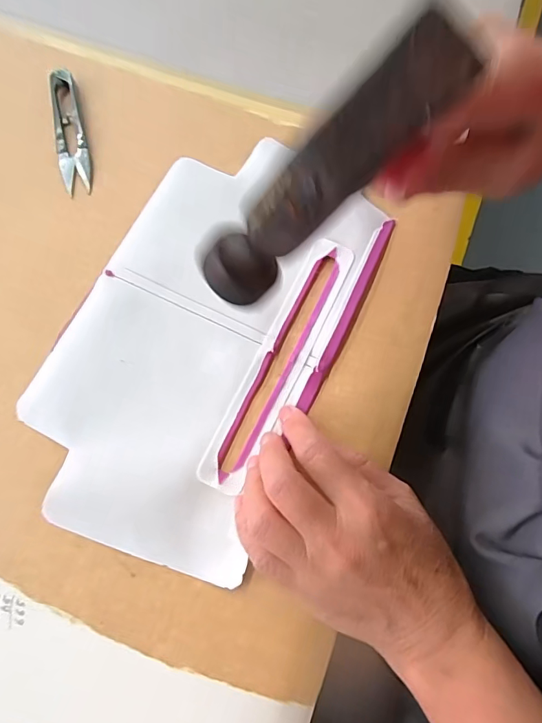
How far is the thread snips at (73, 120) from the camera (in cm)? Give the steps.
Endpoints: (64, 70), (87, 193)
Physical size ≈ 9.4 cm
Size in pixels = √((87 - 64)² + (193 - 70)²) = 125 px
Focal length ≈ 460 px
Distance from the camera = focal length · physical size / size in pixels = 460 · 9.4 / 125 = 34.6 cm
